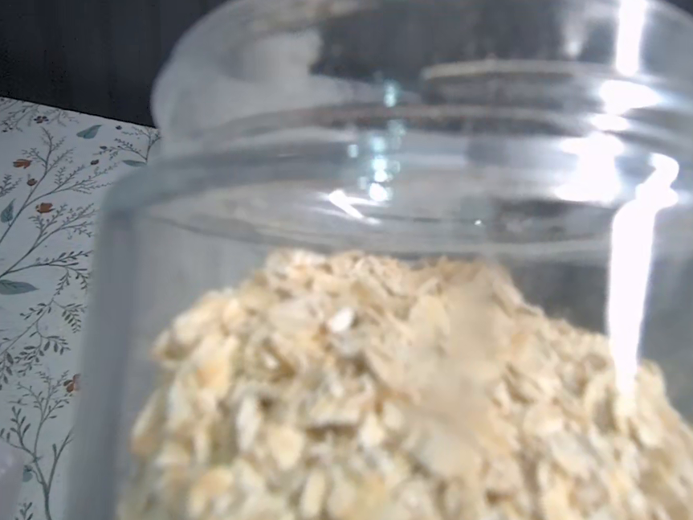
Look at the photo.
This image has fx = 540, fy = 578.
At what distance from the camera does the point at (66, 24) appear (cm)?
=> 67.4 centimeters
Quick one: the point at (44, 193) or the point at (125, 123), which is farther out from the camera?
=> the point at (125, 123)
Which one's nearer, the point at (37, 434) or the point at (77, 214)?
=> the point at (37, 434)
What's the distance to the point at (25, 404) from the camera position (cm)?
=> 45.7 centimeters
